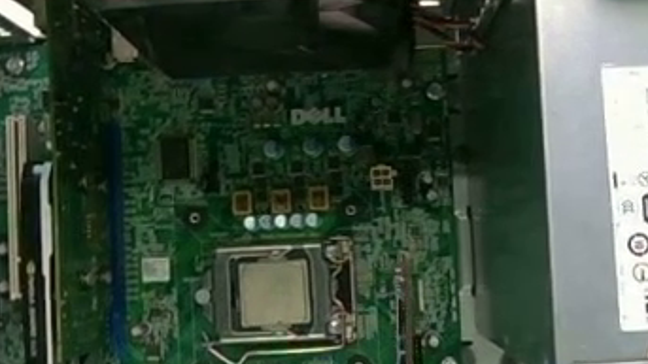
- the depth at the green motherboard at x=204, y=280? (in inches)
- 14 in
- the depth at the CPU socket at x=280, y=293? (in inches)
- 14 in
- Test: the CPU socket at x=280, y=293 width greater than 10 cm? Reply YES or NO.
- NO
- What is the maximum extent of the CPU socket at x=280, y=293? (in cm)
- 7 cm
